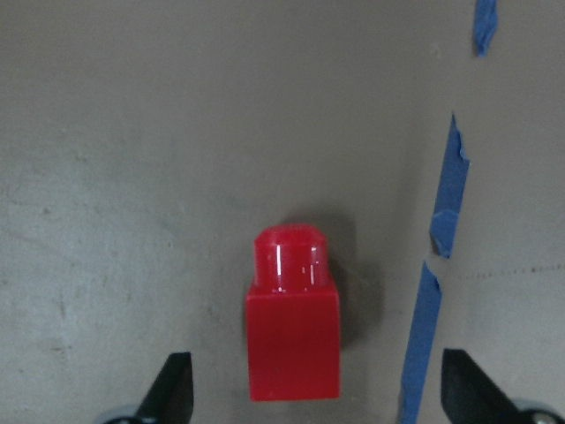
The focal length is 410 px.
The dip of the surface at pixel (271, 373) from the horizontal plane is 1°.
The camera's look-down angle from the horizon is 82°.
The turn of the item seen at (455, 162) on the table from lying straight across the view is 82°.
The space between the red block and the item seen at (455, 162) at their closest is 44mm.
